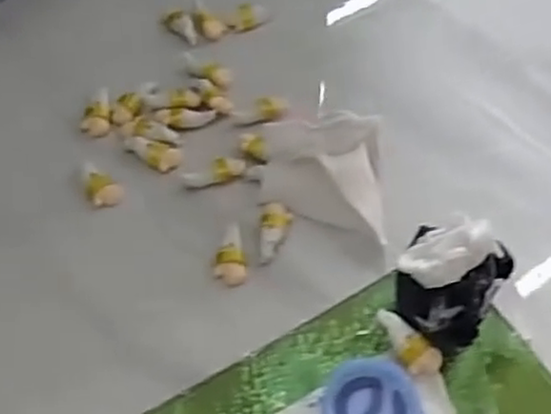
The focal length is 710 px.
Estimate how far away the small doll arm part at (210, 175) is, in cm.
24.2
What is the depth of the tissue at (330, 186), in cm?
23.4
